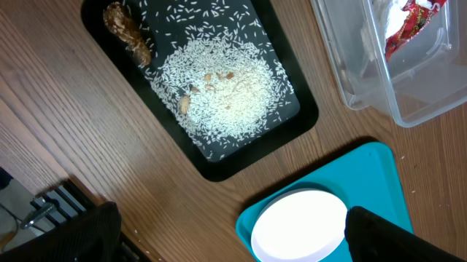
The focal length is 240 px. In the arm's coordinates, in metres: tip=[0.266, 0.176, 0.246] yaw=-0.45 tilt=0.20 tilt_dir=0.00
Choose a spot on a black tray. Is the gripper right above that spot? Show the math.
Black tray: at (216, 171)
Going straight down, the gripper lands at: (202, 91)
Error right in the image ≈ 0.017 m
Error up in the image ≈ -0.123 m
Image right, in the arm's axes = (cos(yaw), sin(yaw)) = (cos(-0.45), sin(-0.45)) = (0.900, -0.435)
Image up, in the arm's axes = (-sin(yaw), cos(yaw)) = (0.435, 0.900)
Move = error right × image right + error up × image up = 0.017 × (0.900, -0.435) + (-0.123) × (0.435, 0.900) = (-0.038, -0.118) m
New position = tip + move = (0.266, 0.176) + (-0.038, -0.118) = (0.228, 0.058) m
Length of the move = √((-0.038)² + (-0.118)²) = 0.124 m
Lined up (within 0.02 m)? 0.124 ≥ 0.02, so no
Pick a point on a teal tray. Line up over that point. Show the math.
Teal tray: at (359, 177)
Going straight down, the gripper lands at: (202, 91)
Error right in the image ≈ 0.280 m
Error up in the image ≈ -0.165 m
Image right, in the arm's axes = (cos(yaw), sin(yaw)) = (cos(-0.45), sin(-0.45)) = (0.900, -0.435)
Image up, in the arm's axes = (-sin(yaw), cos(yaw)) = (0.435, 0.900)
Move = error right × image right + error up × image up = 0.280 × (0.900, -0.435) + (-0.165) × (0.435, 0.900) = (0.180, -0.270) m
New position = tip + move = (0.266, 0.176) + (0.180, -0.270) = (0.446, -0.094) m
Length of the move = √(0.180² + (-0.270)²) = 0.324 m
Lined up to begin with (within 0.02 m)? 0.324 ≥ 0.02, so no
